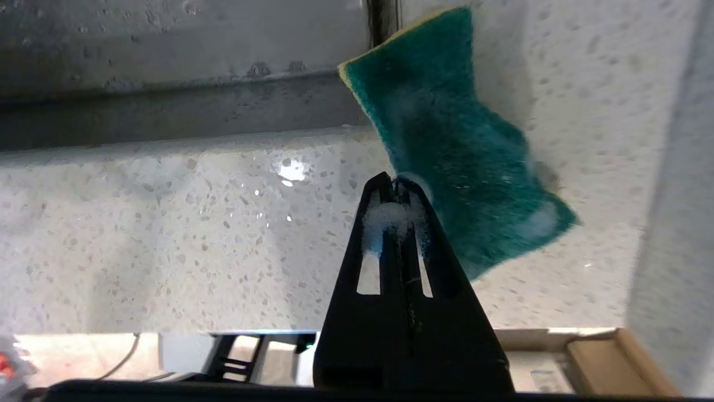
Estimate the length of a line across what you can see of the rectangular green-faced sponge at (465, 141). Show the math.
True size: about 4.4 cm
Edges: (400, 176), (506, 120)
Apparent size = sqrt((506 - 400)^2 + (176 - 120)^2) = 120 px
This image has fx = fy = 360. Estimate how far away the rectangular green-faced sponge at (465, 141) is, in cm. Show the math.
Distance from the camera = focal length * true size / apparent size = 360 * 4.4 / 120 = 13.2 cm
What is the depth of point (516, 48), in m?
0.125
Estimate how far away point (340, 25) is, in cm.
33.4
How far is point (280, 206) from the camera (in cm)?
15.7
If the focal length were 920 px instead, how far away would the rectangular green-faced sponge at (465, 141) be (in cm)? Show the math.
Distance from the camera = focal length * true size / apparent size = 920 * 4.4 / 120 = 33.7 cm
